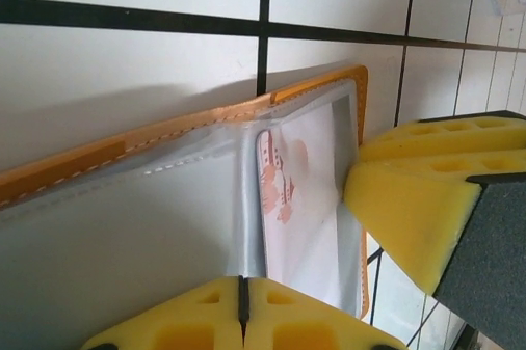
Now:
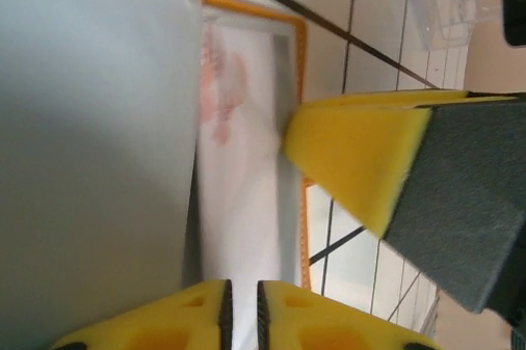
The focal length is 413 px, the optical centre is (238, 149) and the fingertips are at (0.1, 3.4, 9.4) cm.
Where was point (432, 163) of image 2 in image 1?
[483, 233]
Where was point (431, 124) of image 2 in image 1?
[481, 199]
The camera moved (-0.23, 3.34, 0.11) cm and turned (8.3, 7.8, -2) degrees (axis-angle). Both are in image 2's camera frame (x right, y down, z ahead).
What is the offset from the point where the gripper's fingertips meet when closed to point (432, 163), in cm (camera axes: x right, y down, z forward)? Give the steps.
In image 1: (483, 233)
Lens distortion: small
Corrected for the turn = (483, 233) rotated by (-8.3, -7.8, 2) degrees = (416, 297)
Disparity in y = 297 - 163 = 134 px
Pixels from centre = 297 - 149 = 148 px
Depth = (focal length * move down - pixels from centre * move ahead) / disparity = (413 * 3.34 - 148 * 0.11) / 134 = (1379.42 - 16.28) / 134 = 1363.14 / 134 = 10.2 cm
Right of the camera = (x - centre x) * depth / focal length = (432 - 238) * 10.2 / 413 = 4.8 cm
Down from the camera = (y - centre y) * depth / focal length = (163 - 149) * 10.2 / 413 = 0.3 cm
From the fingertips = (right, down, depth) - fingertips = (4.8, 0.3, 10.2) - (0.1, 3.4, 9.4) = (4.7, -3.1, 0.8) cm
Between the fingers? no
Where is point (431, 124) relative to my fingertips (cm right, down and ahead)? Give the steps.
In image 1: (481, 199)
Lens distortion: small
Corrected for the turn = (481, 199) rotated by (-8.3, -7.8, 2) degrees = (413, 263)
Disparity in y = 263 - 124 = 139 px
Pixels from centre = 263 - 149 = 114 px
Depth = (focal length * move down - pixels from centre * move ahead) / disparity = (413 * 3.34 - 114 * 0.11) / 139 = (1379.42 - 12.54) / 139 = 1366.88 / 139 = 9.8 cm
Right of the camera = (x - centre x) * depth / focal length = (431 - 238) * 9.8 / 413 = 4.6 cm
Down from the camera = (y - centre y) * depth / focal length = (124 - 149) * 9.8 / 413 = -0.6 cm
From the fingertips = (right, down, depth) - fingertips = (4.6, -0.6, 9.8) - (0.1, 3.4, 9.4) = (4.5, -4.0, 0.4) cm
Between the fingers? no
